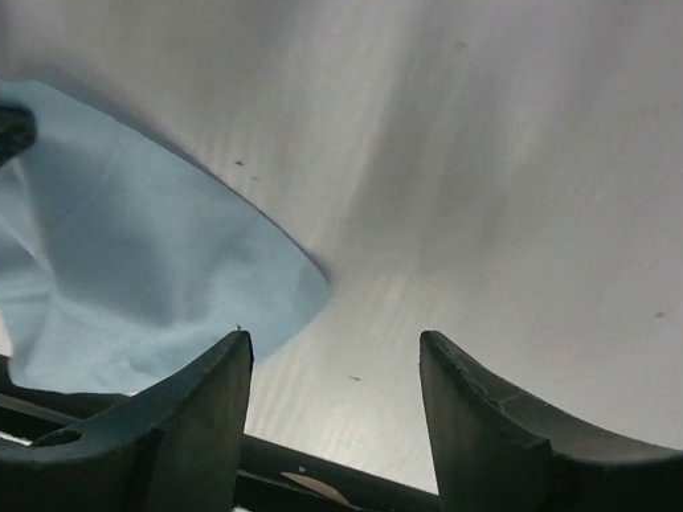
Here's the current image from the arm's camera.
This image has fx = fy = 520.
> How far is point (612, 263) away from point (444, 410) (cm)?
8.4 cm
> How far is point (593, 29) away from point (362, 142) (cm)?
6.9 cm
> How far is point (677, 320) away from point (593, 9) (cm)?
10.2 cm
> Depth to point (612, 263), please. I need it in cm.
16.4 cm
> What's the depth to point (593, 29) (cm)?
13.9 cm
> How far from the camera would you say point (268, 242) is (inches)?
6.8 in
